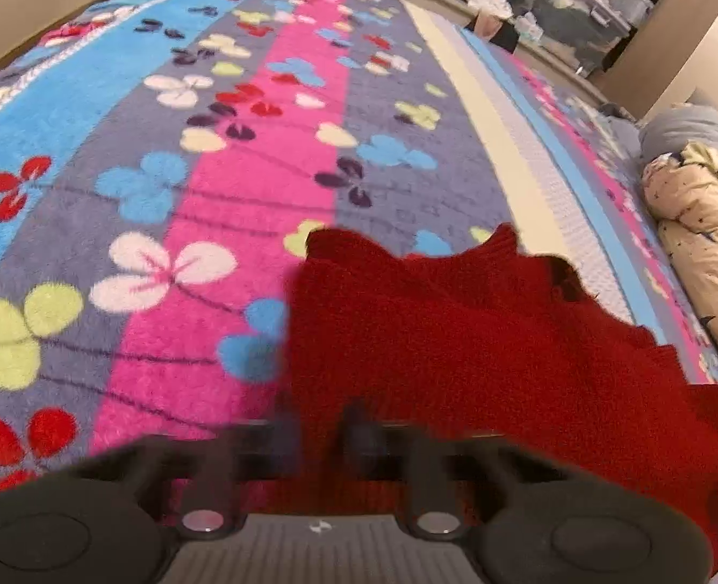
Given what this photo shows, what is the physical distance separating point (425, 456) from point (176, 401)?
140 mm

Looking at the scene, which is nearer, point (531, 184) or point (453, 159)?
point (453, 159)

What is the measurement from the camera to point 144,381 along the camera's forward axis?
0.174 meters

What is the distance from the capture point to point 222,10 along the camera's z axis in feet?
1.666

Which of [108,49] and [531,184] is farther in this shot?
[531,184]

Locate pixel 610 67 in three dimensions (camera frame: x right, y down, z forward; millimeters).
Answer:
(1538, -1341, 1763)

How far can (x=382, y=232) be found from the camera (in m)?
0.318

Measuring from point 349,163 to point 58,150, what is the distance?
25.3cm

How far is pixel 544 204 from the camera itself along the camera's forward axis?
503 mm

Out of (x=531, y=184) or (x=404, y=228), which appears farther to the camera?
(x=531, y=184)

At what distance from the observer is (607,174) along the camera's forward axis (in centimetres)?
86.7

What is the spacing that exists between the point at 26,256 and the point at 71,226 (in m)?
0.036

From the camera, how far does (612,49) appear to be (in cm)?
164.6

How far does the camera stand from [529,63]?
1.718 meters

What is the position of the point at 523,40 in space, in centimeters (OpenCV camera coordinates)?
(88.1, -130.2, 165.7)

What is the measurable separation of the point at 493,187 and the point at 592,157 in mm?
679

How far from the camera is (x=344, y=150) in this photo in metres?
0.368

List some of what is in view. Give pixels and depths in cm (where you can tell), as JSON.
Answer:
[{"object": "quilt", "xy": [711, 248]}, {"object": "flowered bedspread", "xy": [119, 162], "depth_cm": 24.7}, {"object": "dark red knitted garment", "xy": [469, 356]}]
